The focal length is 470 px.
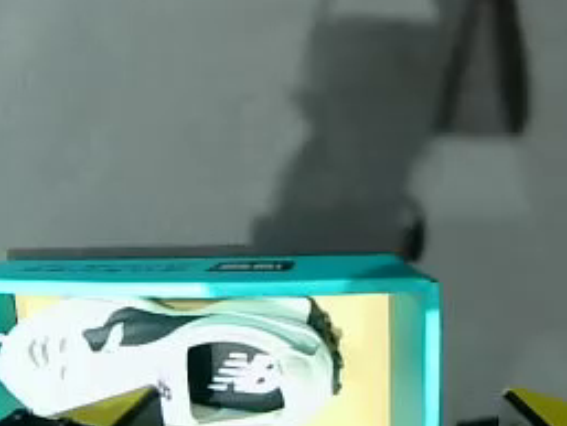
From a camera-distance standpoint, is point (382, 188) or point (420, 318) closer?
point (420, 318)

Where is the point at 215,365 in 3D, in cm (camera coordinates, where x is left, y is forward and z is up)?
(5.3, 33.5, -11.3)

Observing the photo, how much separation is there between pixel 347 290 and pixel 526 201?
8.75 inches

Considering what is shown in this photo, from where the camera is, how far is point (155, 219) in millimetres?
394

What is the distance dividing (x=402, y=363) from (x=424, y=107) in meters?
0.21

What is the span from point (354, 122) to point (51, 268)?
0.27 m

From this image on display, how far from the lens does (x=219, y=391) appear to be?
1.084 feet

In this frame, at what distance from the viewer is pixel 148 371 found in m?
0.29

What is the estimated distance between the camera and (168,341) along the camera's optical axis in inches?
11.48

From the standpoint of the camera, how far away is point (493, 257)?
14.52 inches

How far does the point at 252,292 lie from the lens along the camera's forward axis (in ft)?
0.80

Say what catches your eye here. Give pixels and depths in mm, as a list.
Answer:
- white shoe (157, 363): 288 mm

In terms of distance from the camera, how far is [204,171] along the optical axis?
0.39 m

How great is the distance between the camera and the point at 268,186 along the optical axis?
0.39 metres

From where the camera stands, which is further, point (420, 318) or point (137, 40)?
point (137, 40)

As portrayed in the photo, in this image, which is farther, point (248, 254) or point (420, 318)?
point (248, 254)

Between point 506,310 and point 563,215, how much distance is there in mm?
101

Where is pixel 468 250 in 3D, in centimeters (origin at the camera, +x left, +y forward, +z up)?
(-15.5, 37.1, -3.1)
